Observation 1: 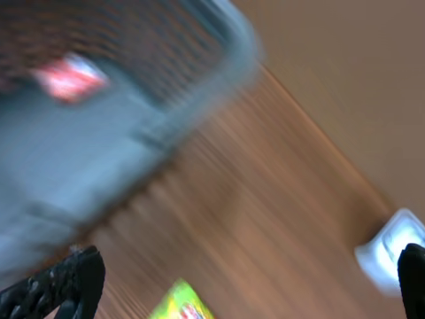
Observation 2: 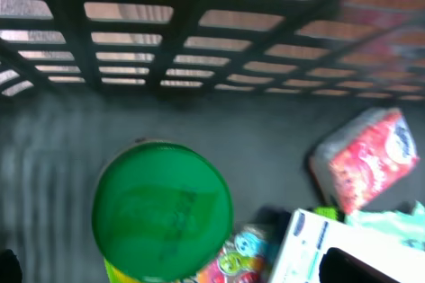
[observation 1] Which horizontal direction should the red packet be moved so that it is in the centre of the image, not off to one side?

Right

